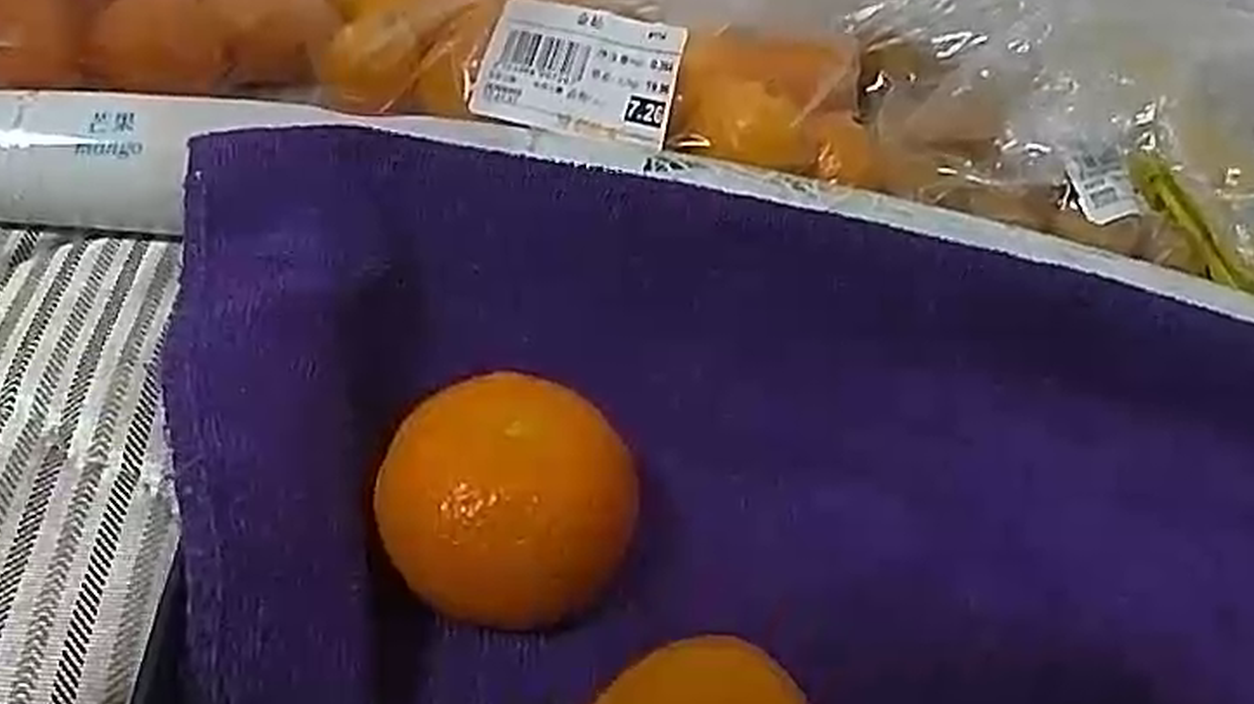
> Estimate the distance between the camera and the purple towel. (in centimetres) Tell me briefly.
Close to 22.3 centimetres.
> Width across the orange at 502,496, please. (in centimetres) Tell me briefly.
Around 4.0 centimetres across.
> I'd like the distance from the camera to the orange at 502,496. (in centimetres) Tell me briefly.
Its depth is about 15.4 centimetres.
